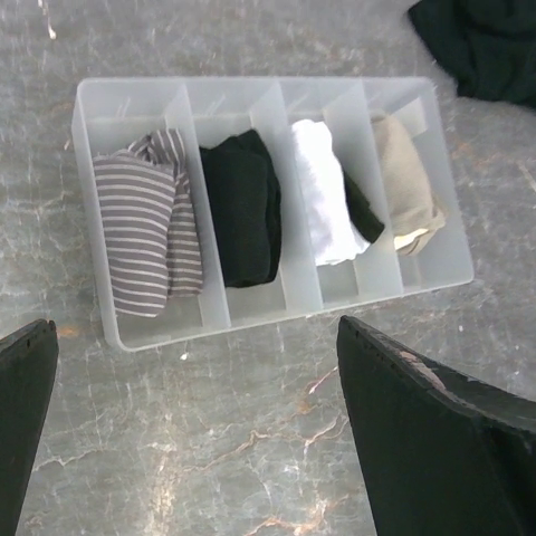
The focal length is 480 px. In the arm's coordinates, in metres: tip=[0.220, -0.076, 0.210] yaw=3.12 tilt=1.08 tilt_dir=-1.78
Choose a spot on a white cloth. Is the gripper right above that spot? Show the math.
White cloth: at (341, 242)
Spot straight below the gripper: (104, 342)
Gap right in the picture ≈ 0.156 m
Gap up in the picture ≈ 0.069 m
Picture right, in the arm's axes = (cos(yaw), sin(yaw)) = (cos(3.12), sin(3.12)) = (-1.000, 0.022)
Picture up, in the arm's axes = (-sin(yaw), cos(yaw)) = (-0.022, -1.000)
Move = gap right × picture right + gap up × picture up = 0.156 × (-1.000, 0.022) + 0.069 × (-0.022, -1.000) = (-0.158, -0.066) m
Target = tip + move = (0.220, -0.076) + (-0.158, -0.066) = (0.062, -0.142) m
Length of the move = √((-0.158)² + (-0.066)²) = 0.171 m
Lined up (within 0.02 m)? 0.171 ≥ 0.02, so no
